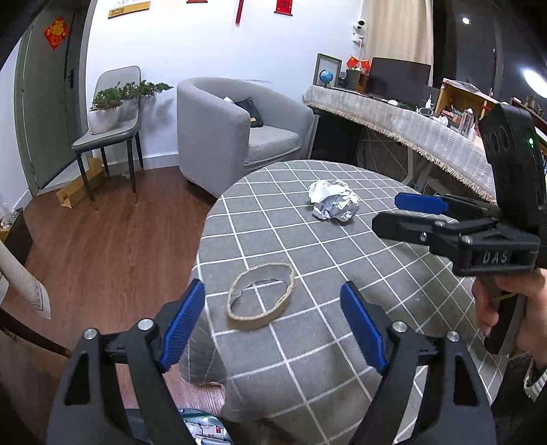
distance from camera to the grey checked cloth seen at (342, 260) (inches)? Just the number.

7.8

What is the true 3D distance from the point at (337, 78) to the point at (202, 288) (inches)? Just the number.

76.8

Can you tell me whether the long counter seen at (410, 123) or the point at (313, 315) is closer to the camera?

point at (313, 315)

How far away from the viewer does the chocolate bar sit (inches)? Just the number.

chocolate bar not found

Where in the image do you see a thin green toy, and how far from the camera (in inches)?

thin green toy not visible

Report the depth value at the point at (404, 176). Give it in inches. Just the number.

49.4

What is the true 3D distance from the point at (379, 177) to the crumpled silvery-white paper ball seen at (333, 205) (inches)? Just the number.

10.0

